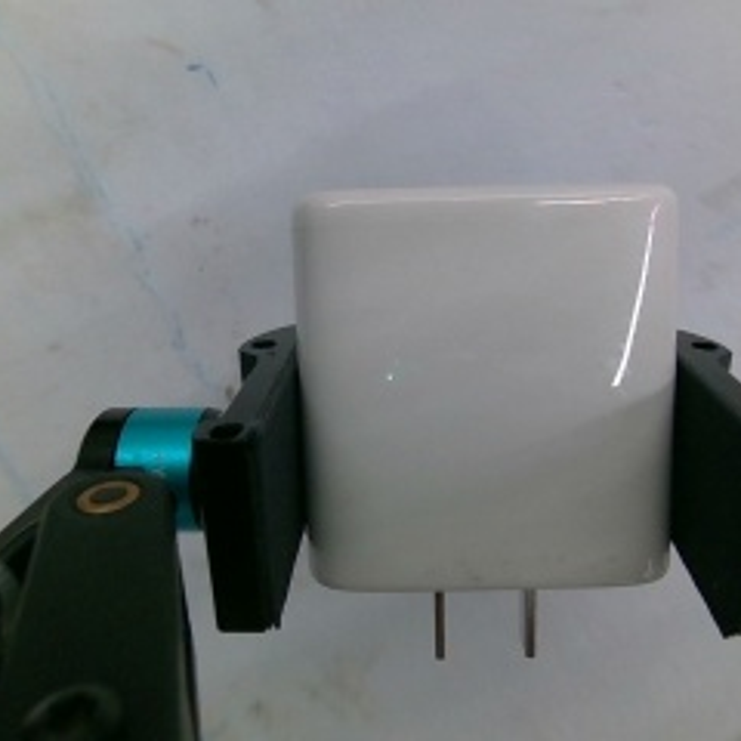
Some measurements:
- Does a 90 millimeters opening suffice to grasp the white plug-in charger at <486, 297> across its width? Answer yes or no.
= Yes
- How far away from the viewer does the white plug-in charger at <486, 297> sit, in millimeters? A rough figure will do.
= 86
